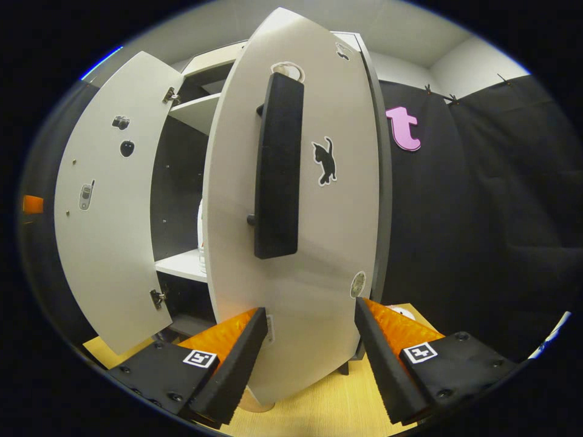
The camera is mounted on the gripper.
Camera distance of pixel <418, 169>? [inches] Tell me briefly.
The depth of pixel <418, 169> is 28.7 inches.
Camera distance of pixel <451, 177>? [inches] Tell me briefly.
The depth of pixel <451, 177> is 27.1 inches.
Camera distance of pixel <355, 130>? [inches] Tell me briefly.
The depth of pixel <355, 130> is 9.4 inches.
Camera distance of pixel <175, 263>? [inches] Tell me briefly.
The depth of pixel <175, 263> is 15.6 inches.
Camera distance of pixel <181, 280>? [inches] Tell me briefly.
The depth of pixel <181, 280> is 20.0 inches.
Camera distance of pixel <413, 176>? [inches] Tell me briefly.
The depth of pixel <413, 176> is 28.9 inches.
